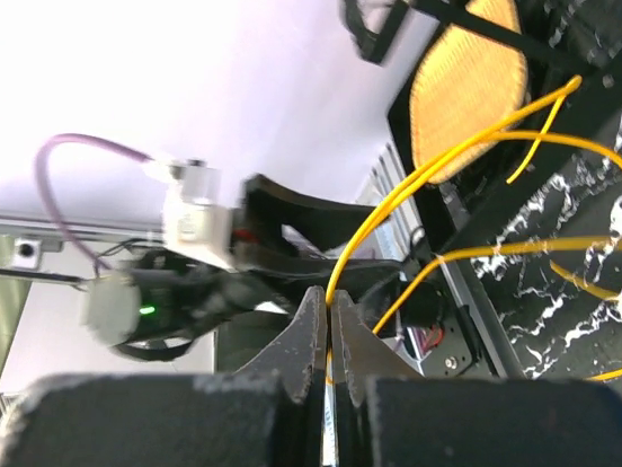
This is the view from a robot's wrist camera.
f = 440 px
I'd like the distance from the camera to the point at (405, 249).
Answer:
68.7 centimeters
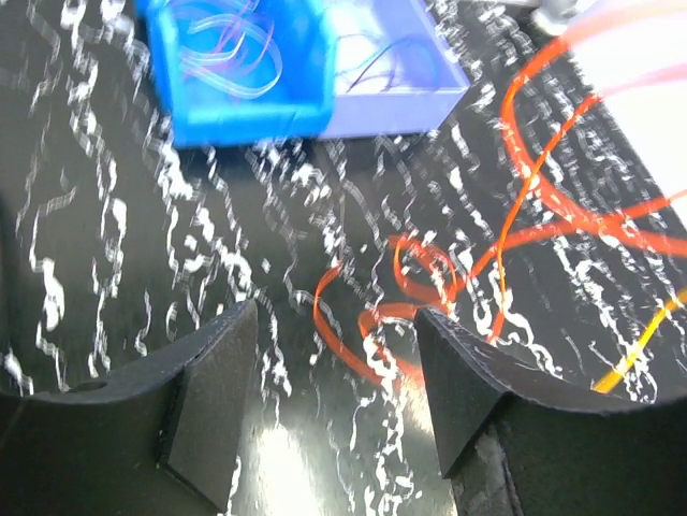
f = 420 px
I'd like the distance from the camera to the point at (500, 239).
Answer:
49.7 centimeters
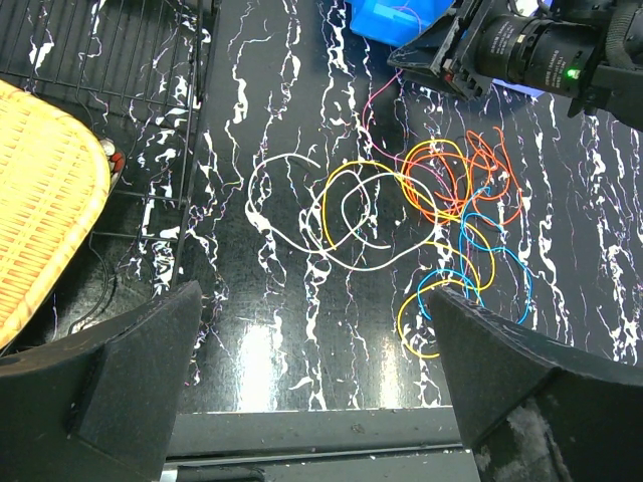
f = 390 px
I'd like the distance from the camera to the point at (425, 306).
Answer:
43.2 centimeters
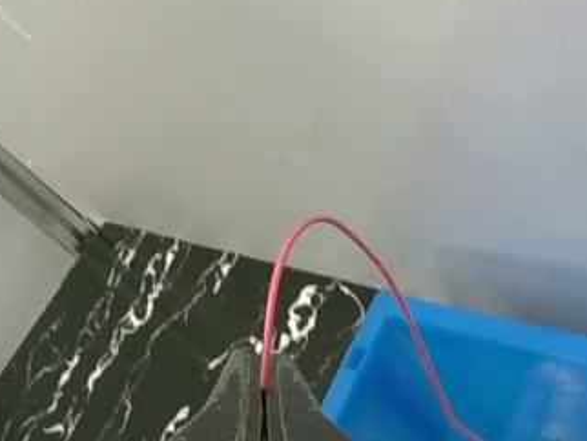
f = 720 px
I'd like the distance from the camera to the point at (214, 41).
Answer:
32.4 centimeters
